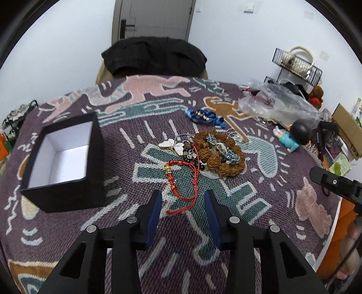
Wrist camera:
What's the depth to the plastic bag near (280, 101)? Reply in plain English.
The depth is 285 millimeters.

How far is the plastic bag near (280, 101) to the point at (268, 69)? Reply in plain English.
Looks like 639 millimeters.

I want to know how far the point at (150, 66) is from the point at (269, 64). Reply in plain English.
About 751 millimeters apart.

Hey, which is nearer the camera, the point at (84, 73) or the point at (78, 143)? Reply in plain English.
Closer: the point at (78, 143)

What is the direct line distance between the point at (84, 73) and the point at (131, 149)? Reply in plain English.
About 1560 millimeters.

